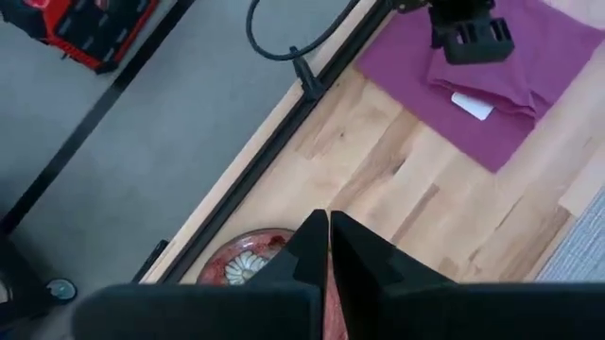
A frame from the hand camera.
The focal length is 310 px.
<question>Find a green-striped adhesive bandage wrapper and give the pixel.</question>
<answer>I'd need a view that shows the green-striped adhesive bandage wrapper, and this one doesn't.</answer>
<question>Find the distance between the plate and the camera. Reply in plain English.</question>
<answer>By my estimate, the plate is 0.39 meters from the camera.</answer>
